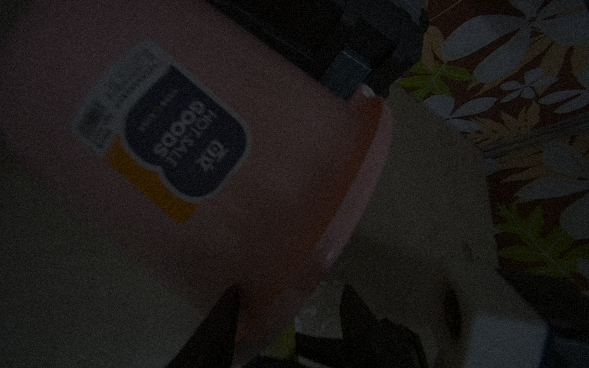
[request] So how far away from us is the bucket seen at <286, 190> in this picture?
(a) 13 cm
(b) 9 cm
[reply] (b) 9 cm
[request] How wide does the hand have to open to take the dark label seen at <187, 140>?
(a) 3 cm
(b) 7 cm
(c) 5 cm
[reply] (b) 7 cm
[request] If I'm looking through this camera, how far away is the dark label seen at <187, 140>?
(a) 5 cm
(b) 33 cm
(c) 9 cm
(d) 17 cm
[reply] (c) 9 cm
